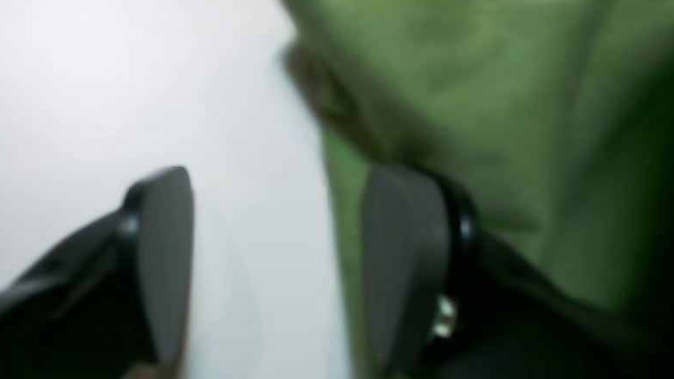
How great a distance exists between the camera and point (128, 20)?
0.112 m

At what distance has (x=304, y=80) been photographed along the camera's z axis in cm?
12.4

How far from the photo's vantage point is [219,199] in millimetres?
112

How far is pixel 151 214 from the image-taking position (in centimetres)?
8.1

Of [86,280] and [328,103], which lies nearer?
[86,280]

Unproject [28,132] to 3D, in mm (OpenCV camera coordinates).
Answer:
(-70, -13, 100)

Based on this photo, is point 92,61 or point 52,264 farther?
point 92,61

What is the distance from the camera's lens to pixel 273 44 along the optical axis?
0.122 meters

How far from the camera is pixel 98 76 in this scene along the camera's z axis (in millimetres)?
107

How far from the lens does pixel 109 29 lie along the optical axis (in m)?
0.110

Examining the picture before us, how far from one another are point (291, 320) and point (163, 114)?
5.9cm

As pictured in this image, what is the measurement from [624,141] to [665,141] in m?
0.012

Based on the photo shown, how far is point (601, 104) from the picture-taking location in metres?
0.136

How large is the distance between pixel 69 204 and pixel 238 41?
0.057 meters

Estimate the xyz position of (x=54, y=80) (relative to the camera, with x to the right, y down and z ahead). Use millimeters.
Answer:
(-65, -25, 104)

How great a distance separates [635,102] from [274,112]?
9.8 centimetres

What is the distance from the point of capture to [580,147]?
0.437 feet

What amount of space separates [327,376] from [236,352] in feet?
0.077

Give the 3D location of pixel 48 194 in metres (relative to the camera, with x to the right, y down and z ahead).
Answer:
(-0.065, 0.001, 0.100)

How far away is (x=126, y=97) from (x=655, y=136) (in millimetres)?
139

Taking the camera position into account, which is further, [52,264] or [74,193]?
[74,193]
